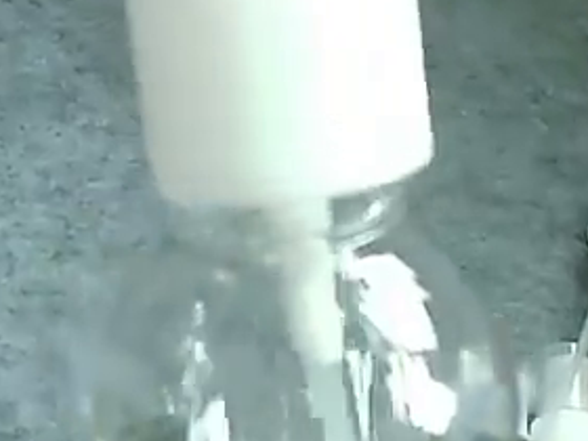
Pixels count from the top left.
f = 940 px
Along the camera's viewing axis, pixel <519, 156> is 0.336 meters out.
For pixel <330, 43> versus pixel <528, 196>, closer to the camera is pixel <330, 43>.
The distance of pixel <51, 400> from pixel <481, 208> is about 0.152 meters.
The camera is separated from pixel <578, 202> by 0.322 meters.
Pixel <481, 208> is at a depth of 0.321 meters.
Measured point to point, pixel <519, 156> and pixel <85, 158> are 0.155 meters apart.
Measured from the camera, pixel <85, 158> is 0.343 meters away.
Pixel <51, 400> has a depth from the camera of 0.280 meters.
